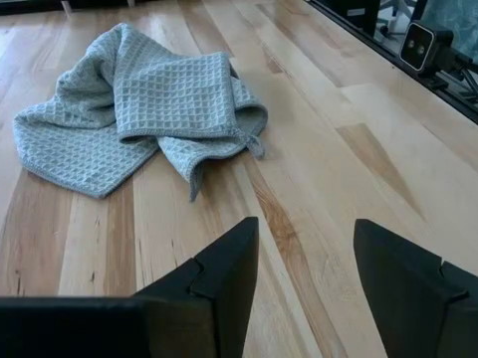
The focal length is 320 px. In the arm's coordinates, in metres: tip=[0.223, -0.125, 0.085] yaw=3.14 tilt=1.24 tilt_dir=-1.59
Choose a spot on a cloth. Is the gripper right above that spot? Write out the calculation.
Cloth: pixel (144, 99)
Where the gripper would land: (294, 352)
Error right in the picture ~ -0.129 m
Error up in the picture ~ 0.197 m
Picture right, in the arm's axes = (cos(yaw), sin(yaw)) = (cos(3.14), sin(3.14)) = (-1.000, 0.002)
Picture up, in the arm's axes = (-sin(yaw), cos(yaw)) = (-0.002, -1.000)
Move = error right * picture right + error up * picture up = -0.129 * (-1.000, 0.002) + 0.197 * (-0.002, -1.000) = (0.129, -0.197) m
New position = tip + move = (0.223, -0.125) + (0.129, -0.197) = (0.352, -0.322) m
Length of the move = sqrt(0.129**2 + (-0.197)**2) = 0.235 m
Lined up (within 0.02 m)? 0.235 >= 0.02, so no
